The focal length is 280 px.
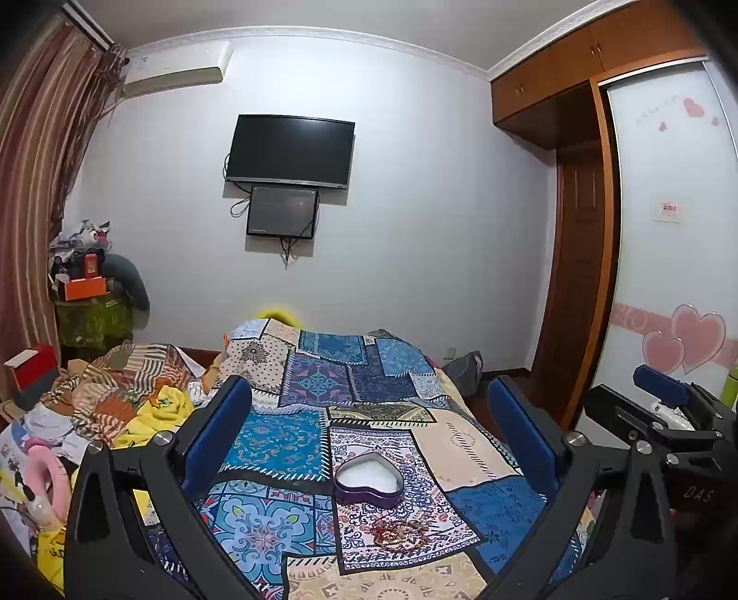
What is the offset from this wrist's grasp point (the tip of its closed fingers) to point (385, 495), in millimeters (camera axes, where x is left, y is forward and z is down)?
(-21, 189, 237)

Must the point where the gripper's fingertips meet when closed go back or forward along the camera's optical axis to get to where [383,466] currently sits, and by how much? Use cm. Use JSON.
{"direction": "forward", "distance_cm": 25.3}

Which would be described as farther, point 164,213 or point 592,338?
point 164,213

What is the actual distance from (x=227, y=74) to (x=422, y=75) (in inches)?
55.06

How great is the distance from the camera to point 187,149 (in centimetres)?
135.2

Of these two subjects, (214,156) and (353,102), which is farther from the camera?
(353,102)

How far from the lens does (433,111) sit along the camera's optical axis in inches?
65.50

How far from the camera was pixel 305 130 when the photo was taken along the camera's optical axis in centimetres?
144.9

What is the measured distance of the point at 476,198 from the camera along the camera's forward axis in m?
1.846

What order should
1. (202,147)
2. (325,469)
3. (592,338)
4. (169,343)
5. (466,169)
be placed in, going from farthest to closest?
(466,169), (169,343), (202,147), (592,338), (325,469)

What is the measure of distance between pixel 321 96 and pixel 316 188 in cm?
66.1

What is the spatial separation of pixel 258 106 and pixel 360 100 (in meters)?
0.662

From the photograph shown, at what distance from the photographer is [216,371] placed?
2.548 ft

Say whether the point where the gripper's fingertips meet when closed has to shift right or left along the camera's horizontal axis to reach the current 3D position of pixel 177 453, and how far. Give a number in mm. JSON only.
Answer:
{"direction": "left", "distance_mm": 57}

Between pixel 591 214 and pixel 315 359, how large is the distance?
211.8cm

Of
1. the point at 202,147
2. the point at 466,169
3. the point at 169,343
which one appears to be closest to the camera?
the point at 202,147

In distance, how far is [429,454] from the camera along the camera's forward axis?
1.546 feet

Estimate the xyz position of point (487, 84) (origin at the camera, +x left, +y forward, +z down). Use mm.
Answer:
(-968, 1701, -1760)

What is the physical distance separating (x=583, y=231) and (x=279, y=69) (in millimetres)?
2474

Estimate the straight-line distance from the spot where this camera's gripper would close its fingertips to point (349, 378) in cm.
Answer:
78.6

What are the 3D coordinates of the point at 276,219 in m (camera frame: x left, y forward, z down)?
(0.534, 1.511, -0.443)

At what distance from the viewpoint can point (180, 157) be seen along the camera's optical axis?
1.350 meters

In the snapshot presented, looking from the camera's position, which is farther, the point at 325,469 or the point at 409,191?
the point at 409,191

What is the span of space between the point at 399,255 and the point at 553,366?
153.0cm

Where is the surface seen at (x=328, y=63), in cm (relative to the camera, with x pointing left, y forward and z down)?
(28.4, 143.9, -159.8)

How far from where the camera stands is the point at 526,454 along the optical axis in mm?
78

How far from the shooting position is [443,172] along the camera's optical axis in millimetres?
1760
